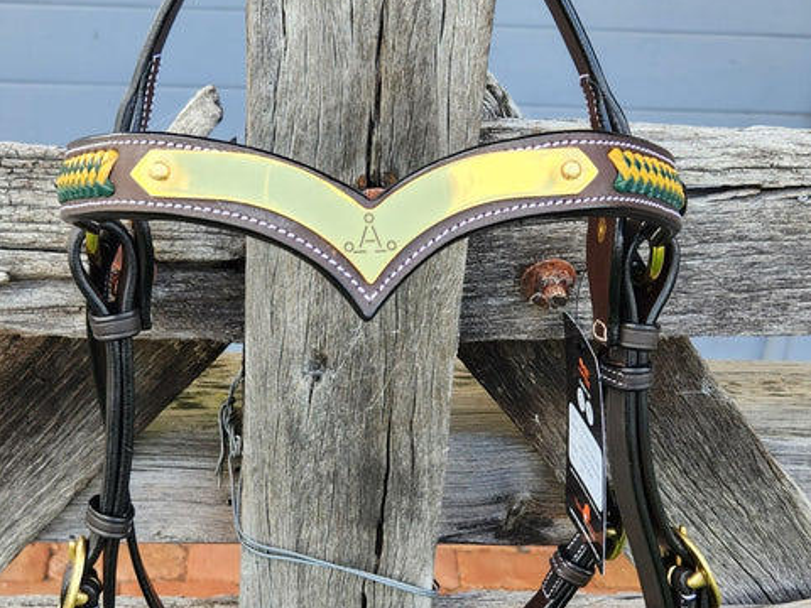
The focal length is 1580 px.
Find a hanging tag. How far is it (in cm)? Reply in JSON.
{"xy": [583, 443], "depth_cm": 67.5}
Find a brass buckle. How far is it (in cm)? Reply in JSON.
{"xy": [73, 583], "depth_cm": 65.6}
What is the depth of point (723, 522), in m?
0.79
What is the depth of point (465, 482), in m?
0.80
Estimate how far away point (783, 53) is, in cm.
153.2
